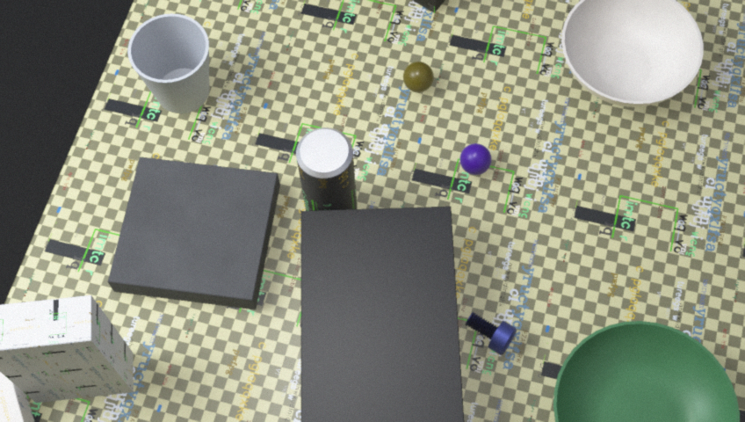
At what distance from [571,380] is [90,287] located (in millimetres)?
484

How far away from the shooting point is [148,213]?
111.1cm

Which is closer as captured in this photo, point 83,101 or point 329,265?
point 329,265

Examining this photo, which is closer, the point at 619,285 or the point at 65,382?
the point at 65,382

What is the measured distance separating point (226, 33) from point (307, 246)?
309mm

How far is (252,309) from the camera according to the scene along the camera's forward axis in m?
1.095

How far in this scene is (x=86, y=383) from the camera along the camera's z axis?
1023mm

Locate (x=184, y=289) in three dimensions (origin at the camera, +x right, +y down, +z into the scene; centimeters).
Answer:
(-18.3, 7.7, 107.6)

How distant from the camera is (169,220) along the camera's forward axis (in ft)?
3.634

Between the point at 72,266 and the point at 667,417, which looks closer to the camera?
the point at 667,417

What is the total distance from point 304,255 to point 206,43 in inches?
9.81

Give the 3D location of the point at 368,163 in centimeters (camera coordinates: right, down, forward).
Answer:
(-0.4, -5.0, 116.3)

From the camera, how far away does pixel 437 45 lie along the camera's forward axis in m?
1.223

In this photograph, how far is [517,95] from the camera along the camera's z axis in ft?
3.919

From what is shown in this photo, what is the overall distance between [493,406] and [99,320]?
1.237 feet

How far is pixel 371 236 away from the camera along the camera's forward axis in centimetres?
106.2

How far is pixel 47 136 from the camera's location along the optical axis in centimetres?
187.6
